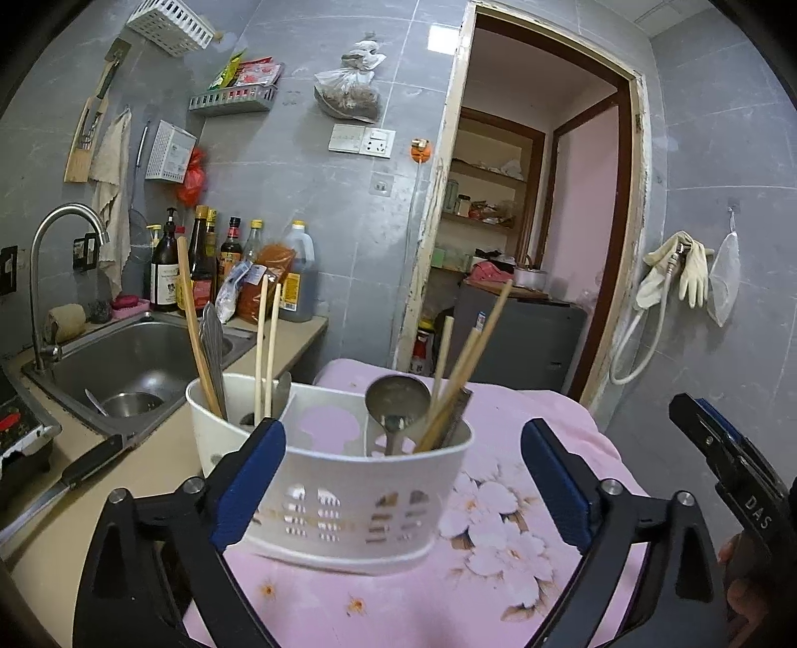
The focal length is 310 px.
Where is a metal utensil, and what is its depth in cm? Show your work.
Location: (397, 401)
Opposite edges: (376, 421), (430, 398)
Size in the image = √((430 − 376)² + (421 − 398)²) = 59 px
Physical size ≈ 4.0 cm
Depth = focal length × physical size / size in the image = 310 × 4.0 / 59 = 21.0 cm
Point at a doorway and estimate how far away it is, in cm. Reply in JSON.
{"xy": [591, 361], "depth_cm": 97.3}
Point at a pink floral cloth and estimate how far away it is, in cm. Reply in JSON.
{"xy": [499, 566], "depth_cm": 19.7}
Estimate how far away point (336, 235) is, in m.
0.77
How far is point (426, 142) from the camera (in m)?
0.69
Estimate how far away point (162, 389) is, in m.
0.54
